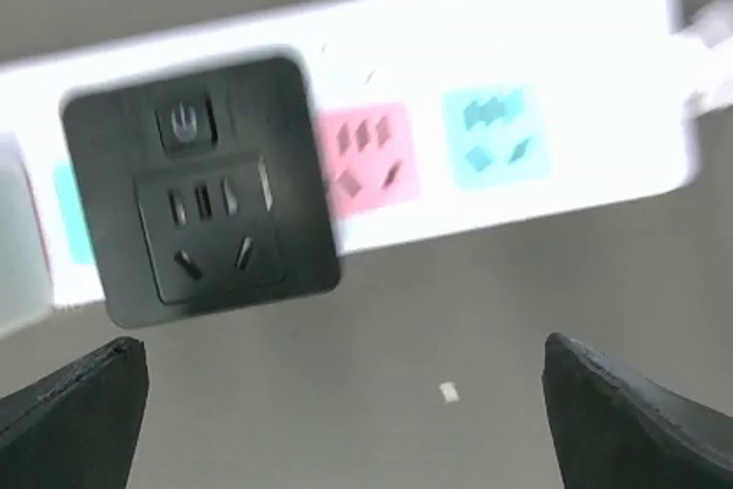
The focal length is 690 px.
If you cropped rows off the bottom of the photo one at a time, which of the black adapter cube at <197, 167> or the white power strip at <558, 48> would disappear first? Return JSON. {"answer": "the black adapter cube"}
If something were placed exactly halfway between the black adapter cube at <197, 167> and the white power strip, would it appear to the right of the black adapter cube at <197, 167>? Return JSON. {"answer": "yes"}
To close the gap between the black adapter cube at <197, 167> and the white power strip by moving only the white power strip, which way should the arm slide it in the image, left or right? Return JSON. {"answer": "left"}
